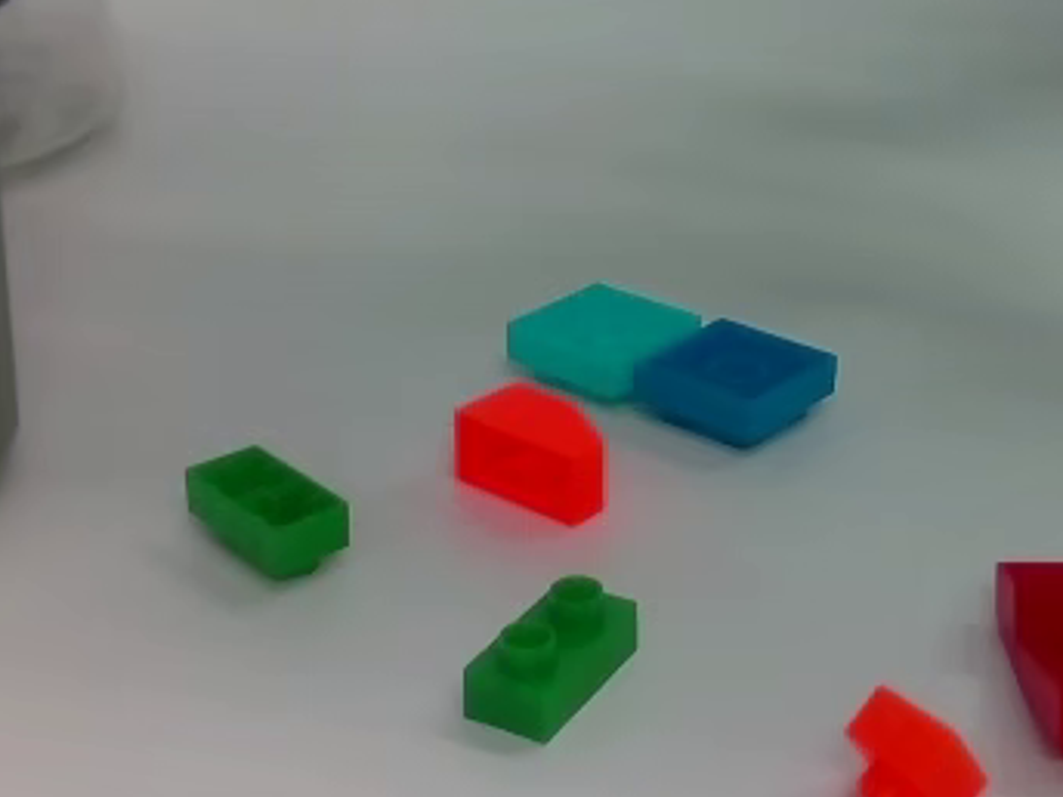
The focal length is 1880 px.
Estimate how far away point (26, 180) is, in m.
0.539
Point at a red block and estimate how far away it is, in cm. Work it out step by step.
Location: (529, 446)
Edges: (458, 417), (604, 476)
Span in pixels = √((604 − 458)² + (476 − 417)²) = 157 px
True span ≈ 3.2 cm
Distance = focal length × true span ÷ span in pixels = 1880 × 3.2 ÷ 157 = 38.3 cm
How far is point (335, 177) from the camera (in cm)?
54.5
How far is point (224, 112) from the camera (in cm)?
60.0
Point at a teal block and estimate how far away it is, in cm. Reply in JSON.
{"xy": [591, 338], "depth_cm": 41.0}
